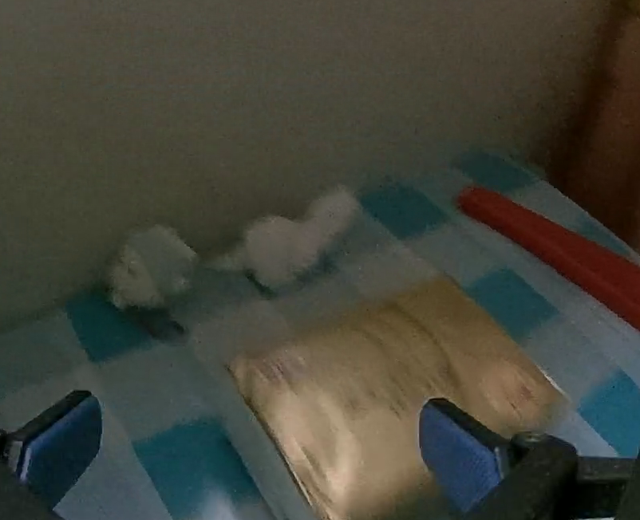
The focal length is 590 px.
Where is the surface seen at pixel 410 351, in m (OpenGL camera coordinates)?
(0.042, -0.041, -0.268)

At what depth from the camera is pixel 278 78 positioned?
341 millimetres

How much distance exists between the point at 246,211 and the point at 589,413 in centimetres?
25.5

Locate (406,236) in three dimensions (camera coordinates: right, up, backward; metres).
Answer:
(0.063, 0.017, -0.430)

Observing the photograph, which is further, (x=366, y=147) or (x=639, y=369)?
(x=366, y=147)

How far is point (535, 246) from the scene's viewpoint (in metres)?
0.428

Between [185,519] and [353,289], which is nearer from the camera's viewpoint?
[185,519]

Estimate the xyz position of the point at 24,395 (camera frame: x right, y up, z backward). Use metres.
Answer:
(-0.160, -0.074, -0.290)

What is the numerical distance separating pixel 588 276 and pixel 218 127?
0.911ft

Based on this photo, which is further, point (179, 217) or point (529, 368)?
point (179, 217)

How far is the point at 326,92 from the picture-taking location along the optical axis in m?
0.371

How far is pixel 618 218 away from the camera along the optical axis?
55.9 cm

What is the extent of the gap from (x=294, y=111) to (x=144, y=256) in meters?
0.129

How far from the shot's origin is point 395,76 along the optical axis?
39.8 cm

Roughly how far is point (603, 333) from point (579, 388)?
6.0 centimetres

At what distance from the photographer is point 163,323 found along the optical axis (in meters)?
0.343

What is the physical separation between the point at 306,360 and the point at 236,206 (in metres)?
0.156

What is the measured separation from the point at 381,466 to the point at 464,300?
0.368ft

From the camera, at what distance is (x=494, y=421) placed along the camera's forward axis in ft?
0.805

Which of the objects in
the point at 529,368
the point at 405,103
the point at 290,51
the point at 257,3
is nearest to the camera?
the point at 529,368

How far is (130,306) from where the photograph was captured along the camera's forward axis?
0.339 metres

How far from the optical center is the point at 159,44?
279 millimetres

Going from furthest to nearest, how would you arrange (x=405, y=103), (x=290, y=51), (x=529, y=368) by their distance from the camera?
(x=405, y=103), (x=290, y=51), (x=529, y=368)
